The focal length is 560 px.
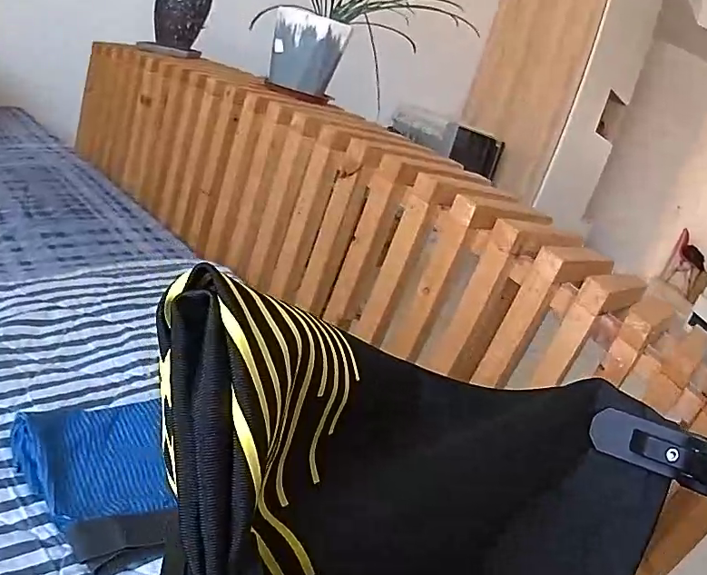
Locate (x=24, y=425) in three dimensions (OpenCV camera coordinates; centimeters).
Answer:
(-31.2, 12.6, 45.6)

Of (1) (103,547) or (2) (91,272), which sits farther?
(2) (91,272)

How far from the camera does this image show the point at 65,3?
1308 millimetres

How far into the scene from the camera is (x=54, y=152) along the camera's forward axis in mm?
1197

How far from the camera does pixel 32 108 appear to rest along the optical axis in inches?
55.02

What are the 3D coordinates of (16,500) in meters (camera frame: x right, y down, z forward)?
(-0.291, 0.182, 0.399)

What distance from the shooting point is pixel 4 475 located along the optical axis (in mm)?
417

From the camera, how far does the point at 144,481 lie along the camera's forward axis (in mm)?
459

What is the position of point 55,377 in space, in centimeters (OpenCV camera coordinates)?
(-33.1, 9.4, 55.7)

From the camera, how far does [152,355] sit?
25.90 inches

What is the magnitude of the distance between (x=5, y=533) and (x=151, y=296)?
0.452 metres

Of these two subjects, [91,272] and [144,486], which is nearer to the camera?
[144,486]

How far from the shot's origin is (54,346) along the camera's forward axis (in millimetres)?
601

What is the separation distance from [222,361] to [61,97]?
168.8 cm

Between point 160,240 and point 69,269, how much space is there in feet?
0.687

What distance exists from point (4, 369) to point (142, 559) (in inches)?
11.30

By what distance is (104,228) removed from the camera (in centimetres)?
92.7

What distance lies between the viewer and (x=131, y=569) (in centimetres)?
39.5

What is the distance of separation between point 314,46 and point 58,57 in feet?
3.042

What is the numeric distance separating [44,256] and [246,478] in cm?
82.0
